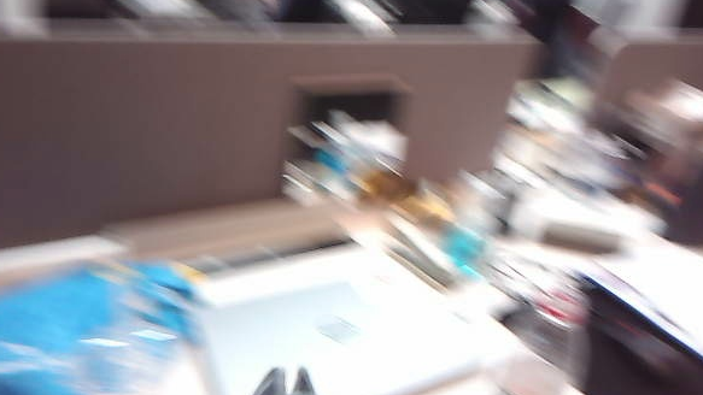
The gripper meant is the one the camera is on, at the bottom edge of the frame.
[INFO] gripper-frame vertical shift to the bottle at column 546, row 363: Down 27.3 centimetres.
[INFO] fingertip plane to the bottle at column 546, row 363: 25.2 centimetres.
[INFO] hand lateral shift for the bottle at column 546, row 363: Right 17.3 centimetres.
